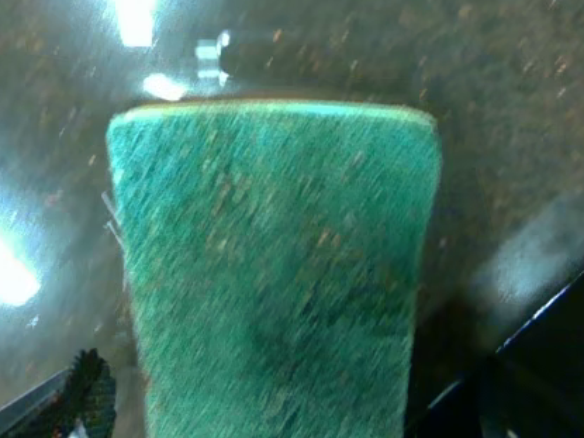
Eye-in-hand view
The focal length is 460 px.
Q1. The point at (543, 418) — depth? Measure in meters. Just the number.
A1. 0.070

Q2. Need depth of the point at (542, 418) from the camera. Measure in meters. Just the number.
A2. 0.070

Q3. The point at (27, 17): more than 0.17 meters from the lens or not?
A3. No.

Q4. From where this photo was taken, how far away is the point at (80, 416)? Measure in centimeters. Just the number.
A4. 8.2

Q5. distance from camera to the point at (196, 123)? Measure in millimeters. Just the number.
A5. 87

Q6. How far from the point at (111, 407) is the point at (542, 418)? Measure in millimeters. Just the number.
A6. 81

